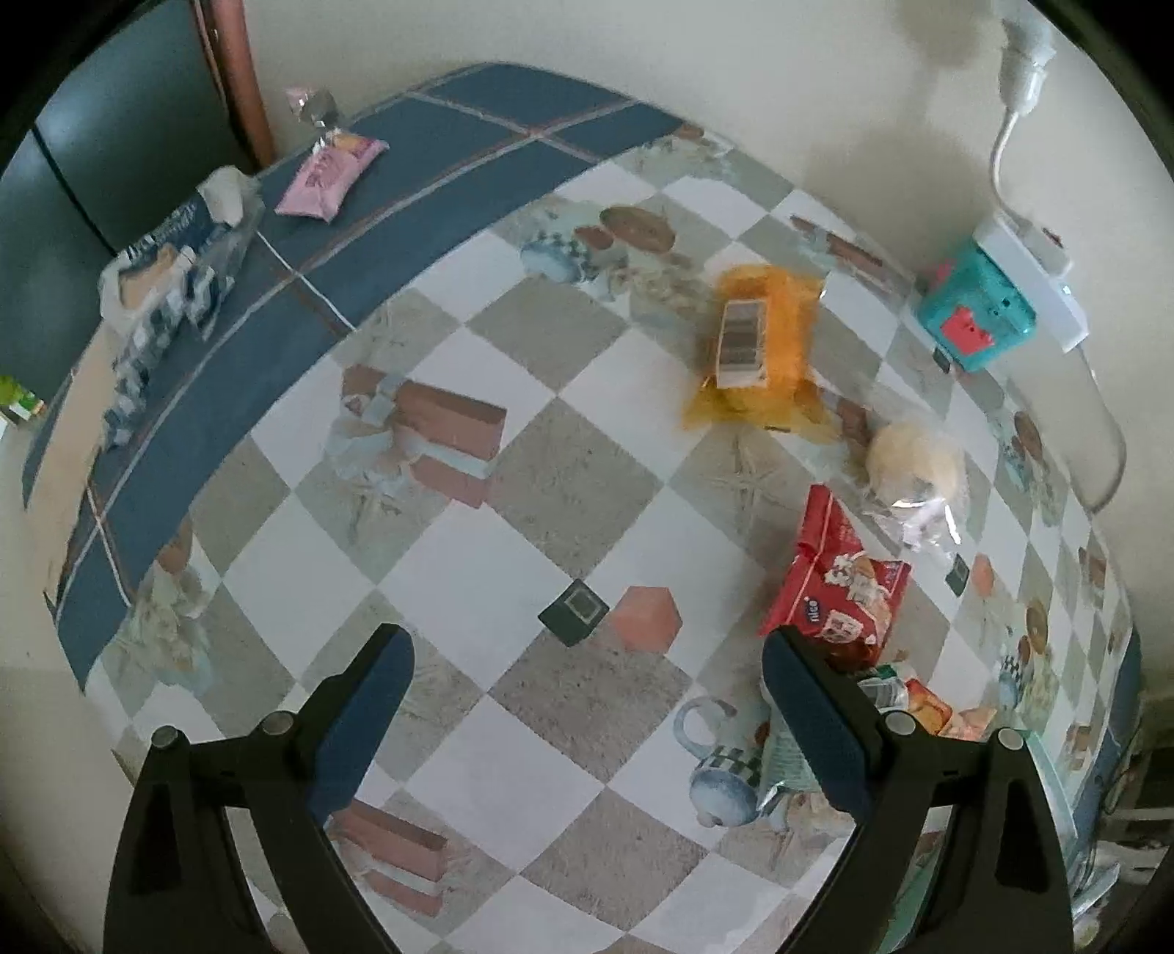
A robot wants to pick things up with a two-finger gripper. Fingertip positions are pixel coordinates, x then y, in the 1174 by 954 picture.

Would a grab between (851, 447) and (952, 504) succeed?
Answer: Yes

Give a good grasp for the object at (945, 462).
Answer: [[879, 420], [933, 567]]

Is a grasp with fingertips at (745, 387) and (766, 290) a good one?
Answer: No

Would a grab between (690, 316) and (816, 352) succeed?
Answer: Yes

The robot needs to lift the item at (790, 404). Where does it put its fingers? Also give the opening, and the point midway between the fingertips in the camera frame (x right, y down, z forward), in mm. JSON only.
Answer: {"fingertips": [[679, 322], [822, 356]], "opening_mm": 89, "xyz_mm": [93, -90, 221]}

